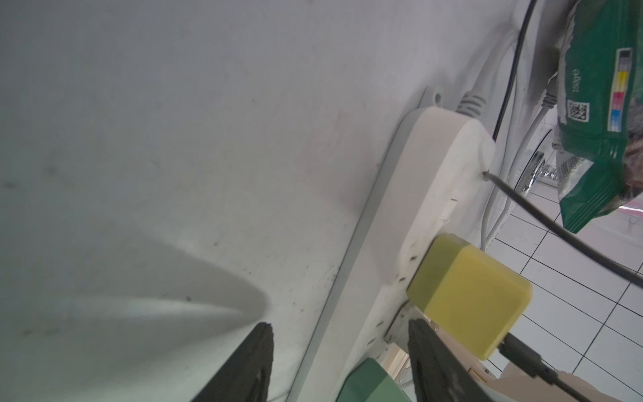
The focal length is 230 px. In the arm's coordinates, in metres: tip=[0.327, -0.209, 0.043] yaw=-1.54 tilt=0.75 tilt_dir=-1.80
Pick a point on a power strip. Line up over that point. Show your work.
Power strip: at (434, 166)
Spot straight below the gripper: (296, 289)
Gap right in the picture ≈ 0.059 m
Gap up in the picture ≈ 0.051 m
Picture right, in the arm's axes = (cos(yaw), sin(yaw)) = (cos(-1.54), sin(-1.54)) = (0.031, -1.000)
Picture up, in the arm's axes = (-sin(yaw), cos(yaw)) = (1.000, 0.031)
Move = gap right * picture right + gap up * picture up = 0.059 * (0.031, -1.000) + 0.051 * (1.000, 0.031) = (0.053, -0.057) m
New position = tip + move = (0.327, -0.209) + (0.053, -0.057) = (0.380, -0.266) m
Length of the move = sqrt(0.053^2 + (-0.057)^2) = 0.078 m
Lined up already (within 0.02 m)? 0.078 >= 0.02, so no
